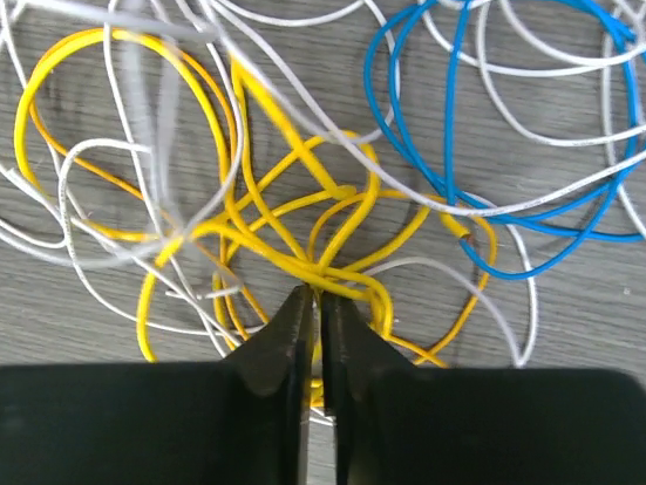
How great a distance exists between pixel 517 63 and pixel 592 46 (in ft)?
0.068

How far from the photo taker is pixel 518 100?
5.35 inches

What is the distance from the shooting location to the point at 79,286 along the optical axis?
174 millimetres

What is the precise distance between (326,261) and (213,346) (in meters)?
0.059

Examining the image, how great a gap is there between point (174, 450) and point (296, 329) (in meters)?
0.071

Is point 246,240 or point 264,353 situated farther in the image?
point 246,240

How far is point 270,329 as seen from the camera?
10.4cm

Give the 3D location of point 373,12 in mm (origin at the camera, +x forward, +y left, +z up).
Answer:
(134, -15, 67)

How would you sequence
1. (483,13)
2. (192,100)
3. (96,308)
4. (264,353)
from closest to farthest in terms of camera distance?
(264,353) < (483,13) < (192,100) < (96,308)

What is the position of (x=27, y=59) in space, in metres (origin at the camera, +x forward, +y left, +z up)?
(0.153, 0.098, 0.061)

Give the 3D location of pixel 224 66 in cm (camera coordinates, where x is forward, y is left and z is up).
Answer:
(14.5, 3.1, 5.5)

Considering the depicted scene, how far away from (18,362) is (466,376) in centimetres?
21.7

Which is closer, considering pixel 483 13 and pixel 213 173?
pixel 483 13

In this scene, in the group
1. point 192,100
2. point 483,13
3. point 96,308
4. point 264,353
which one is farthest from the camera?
point 96,308

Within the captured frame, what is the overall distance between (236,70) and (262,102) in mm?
13

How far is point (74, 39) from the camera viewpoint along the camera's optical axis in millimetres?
147

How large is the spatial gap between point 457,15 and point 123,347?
16.5cm

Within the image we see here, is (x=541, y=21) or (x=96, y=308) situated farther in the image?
(x=96, y=308)

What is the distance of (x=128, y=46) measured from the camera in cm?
14.7

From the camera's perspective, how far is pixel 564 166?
139mm

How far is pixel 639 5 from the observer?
0.409 feet

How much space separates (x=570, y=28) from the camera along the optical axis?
0.423 ft

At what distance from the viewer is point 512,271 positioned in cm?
15.0
